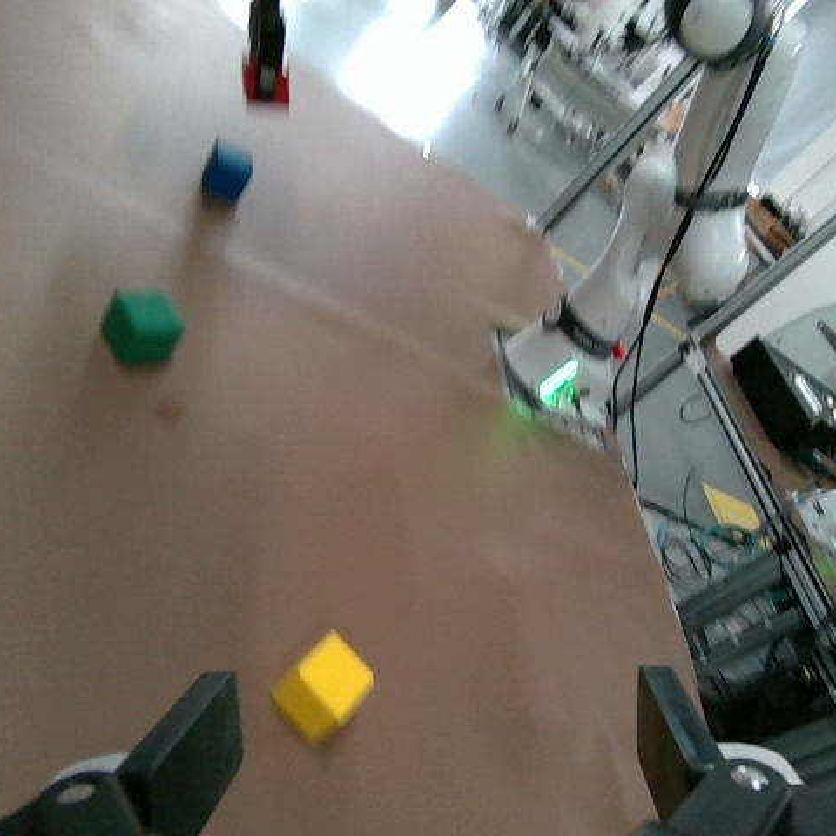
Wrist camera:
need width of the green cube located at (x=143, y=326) 77 millimetres
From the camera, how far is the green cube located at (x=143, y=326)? 628 millimetres
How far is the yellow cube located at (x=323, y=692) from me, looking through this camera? 519 millimetres
